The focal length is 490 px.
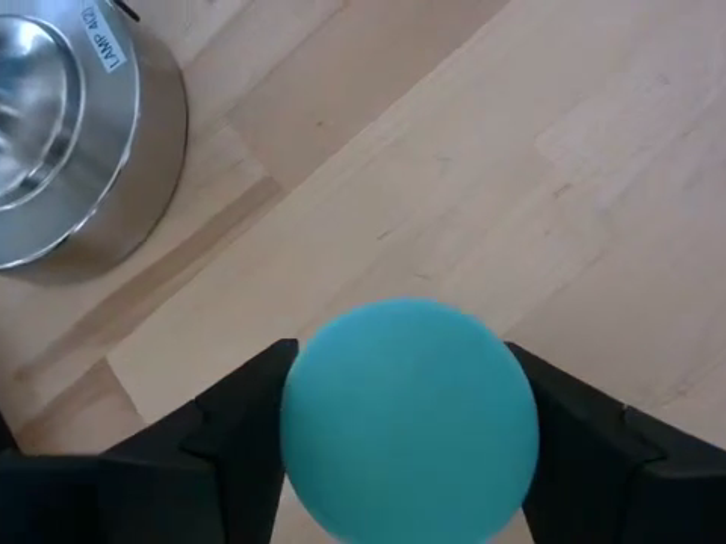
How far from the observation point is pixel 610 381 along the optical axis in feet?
0.554

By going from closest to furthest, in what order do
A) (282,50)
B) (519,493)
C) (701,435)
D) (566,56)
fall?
(519,493) → (701,435) → (566,56) → (282,50)

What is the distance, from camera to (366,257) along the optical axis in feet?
0.622

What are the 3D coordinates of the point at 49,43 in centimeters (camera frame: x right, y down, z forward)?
(-11.8, -8.6, 17.8)

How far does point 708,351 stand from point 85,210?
0.227 meters

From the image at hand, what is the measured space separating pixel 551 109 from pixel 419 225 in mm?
64

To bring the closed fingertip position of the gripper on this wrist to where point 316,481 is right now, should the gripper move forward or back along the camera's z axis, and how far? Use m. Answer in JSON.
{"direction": "back", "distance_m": 0.029}

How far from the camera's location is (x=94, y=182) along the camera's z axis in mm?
181

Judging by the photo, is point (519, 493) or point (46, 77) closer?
point (519, 493)

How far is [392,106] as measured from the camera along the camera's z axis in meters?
0.195

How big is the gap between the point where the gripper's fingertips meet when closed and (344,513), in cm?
3.7

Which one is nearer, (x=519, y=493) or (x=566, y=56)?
(x=519, y=493)

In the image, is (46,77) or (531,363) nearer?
(531,363)

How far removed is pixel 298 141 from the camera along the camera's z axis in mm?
201

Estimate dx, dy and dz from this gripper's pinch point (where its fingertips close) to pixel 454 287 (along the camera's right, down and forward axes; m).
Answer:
(0.028, -0.014, 0.073)

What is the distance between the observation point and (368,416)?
0.081 metres

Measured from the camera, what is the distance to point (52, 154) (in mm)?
179

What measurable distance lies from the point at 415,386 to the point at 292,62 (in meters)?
0.168

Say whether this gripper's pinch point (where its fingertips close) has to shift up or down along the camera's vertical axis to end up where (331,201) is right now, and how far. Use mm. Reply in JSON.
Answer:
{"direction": "up", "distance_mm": 48}

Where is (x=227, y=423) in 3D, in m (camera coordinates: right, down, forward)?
(-0.019, 0.021, 0.066)

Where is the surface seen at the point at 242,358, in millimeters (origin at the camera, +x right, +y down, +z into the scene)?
(-48, 35, 194)

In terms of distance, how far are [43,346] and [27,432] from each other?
38mm

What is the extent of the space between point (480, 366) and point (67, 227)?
17.1 centimetres

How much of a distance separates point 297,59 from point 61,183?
0.106 metres

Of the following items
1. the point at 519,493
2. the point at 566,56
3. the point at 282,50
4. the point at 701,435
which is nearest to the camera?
the point at 519,493

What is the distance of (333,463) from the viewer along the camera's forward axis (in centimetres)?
8.1

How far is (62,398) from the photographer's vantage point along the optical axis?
20.7cm
